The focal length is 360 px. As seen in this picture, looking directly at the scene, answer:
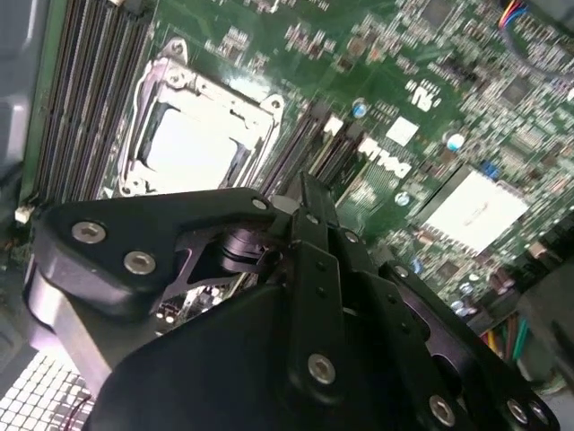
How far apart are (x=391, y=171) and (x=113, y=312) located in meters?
0.172

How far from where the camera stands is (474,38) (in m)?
0.166

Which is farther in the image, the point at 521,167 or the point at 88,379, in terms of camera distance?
the point at 521,167

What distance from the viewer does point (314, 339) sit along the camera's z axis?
0.230 feet

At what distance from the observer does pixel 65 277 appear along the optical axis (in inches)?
2.67

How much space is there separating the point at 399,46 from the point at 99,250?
162 millimetres

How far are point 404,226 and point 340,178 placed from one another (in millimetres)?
62

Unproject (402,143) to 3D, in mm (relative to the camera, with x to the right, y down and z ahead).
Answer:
(64, -38, 195)

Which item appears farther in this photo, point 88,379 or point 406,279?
point 406,279

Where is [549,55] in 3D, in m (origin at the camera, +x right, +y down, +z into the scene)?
(0.126, -0.075, 0.168)

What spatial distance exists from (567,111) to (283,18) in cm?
15.2

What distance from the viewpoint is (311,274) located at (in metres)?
0.091

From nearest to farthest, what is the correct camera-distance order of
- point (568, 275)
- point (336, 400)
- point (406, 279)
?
1. point (336, 400)
2. point (406, 279)
3. point (568, 275)

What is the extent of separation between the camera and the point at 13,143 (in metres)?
0.207

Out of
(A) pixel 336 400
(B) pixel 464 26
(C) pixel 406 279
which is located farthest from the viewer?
(B) pixel 464 26

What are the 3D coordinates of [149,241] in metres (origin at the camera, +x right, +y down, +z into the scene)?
(-0.030, 0.006, 0.079)

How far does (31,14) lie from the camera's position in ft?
0.549

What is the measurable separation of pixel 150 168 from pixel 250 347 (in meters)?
0.164

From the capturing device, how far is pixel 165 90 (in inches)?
7.20

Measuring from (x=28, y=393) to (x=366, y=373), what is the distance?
9.36 inches

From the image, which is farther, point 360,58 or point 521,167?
point 521,167

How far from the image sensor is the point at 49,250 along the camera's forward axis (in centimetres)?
6.7

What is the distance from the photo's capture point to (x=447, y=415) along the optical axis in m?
0.066
